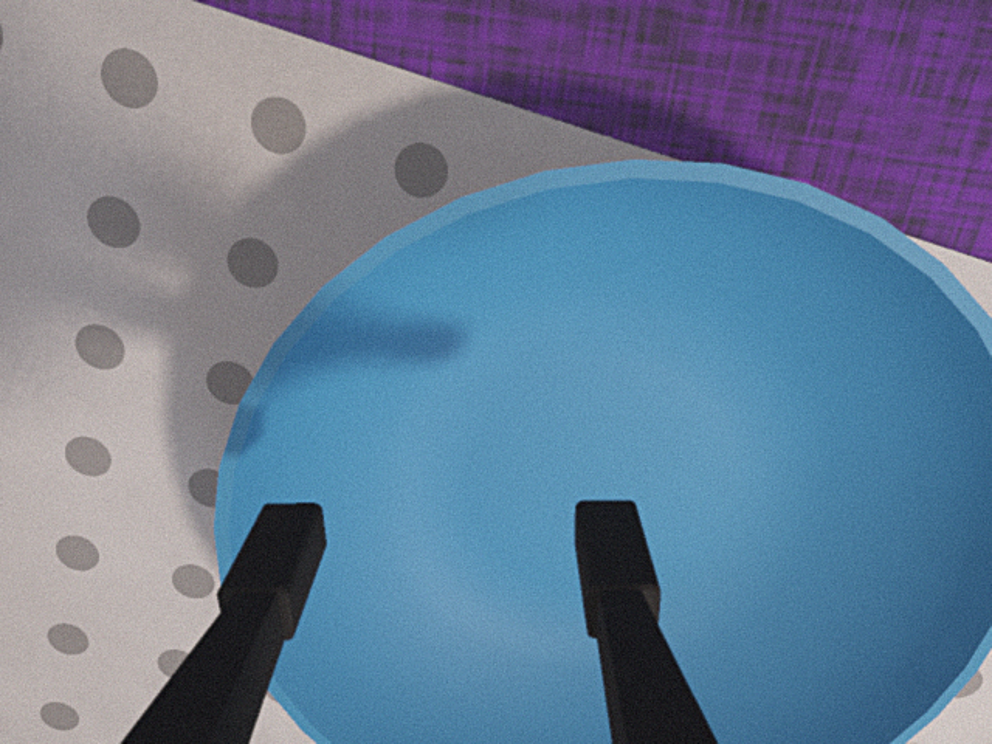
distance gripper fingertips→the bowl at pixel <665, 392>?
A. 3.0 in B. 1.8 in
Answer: A
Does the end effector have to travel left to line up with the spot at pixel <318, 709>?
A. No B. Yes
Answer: B
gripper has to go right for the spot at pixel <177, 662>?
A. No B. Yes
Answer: A
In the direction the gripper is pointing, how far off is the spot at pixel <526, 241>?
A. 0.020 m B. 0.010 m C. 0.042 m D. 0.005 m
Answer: C
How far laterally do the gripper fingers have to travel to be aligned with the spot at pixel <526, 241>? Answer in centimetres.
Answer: Right by 1.3 cm
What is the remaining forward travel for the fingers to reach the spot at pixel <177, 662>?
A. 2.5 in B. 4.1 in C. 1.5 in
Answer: A
